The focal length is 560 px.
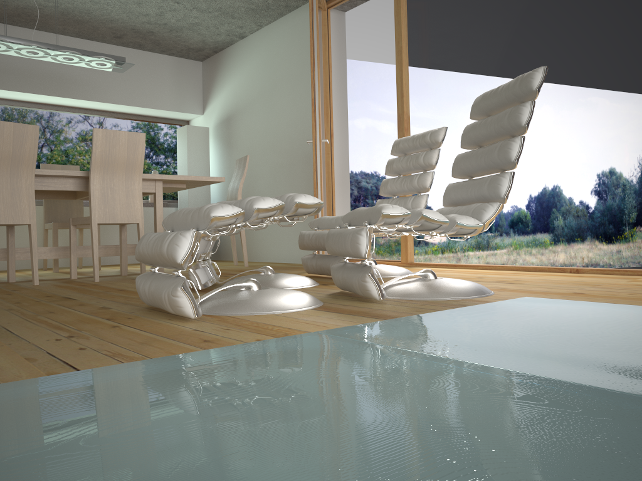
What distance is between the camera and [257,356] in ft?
4.17

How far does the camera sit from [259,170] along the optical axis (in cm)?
587

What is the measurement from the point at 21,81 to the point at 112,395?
5604mm

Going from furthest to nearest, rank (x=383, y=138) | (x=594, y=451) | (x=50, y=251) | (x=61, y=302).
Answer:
(x=383, y=138) > (x=50, y=251) > (x=61, y=302) > (x=594, y=451)

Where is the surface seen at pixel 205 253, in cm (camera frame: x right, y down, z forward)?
(-61, 16, 295)

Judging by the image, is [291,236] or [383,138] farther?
[383,138]

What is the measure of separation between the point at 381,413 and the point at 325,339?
62 cm

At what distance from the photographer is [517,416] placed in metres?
0.82

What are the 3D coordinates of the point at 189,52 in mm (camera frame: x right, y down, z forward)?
(-1551, -2011, 6532)

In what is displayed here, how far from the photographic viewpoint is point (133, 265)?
231 inches

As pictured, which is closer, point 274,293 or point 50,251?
point 274,293

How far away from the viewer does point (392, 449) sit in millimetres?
706

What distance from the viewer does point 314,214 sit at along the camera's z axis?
212cm

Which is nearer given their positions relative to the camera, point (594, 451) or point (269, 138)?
point (594, 451)

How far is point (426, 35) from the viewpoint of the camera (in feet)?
14.1

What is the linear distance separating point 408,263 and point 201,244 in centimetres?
208

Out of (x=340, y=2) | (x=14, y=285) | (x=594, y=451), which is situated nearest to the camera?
(x=594, y=451)

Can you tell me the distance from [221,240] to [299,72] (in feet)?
7.46

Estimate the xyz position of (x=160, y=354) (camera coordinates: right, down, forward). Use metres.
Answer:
(-0.38, 0.31, 1.32)

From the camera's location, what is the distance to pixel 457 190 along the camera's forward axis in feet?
8.67

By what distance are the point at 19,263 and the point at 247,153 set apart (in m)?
2.55

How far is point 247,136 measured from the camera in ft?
19.9

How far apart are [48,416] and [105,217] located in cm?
307
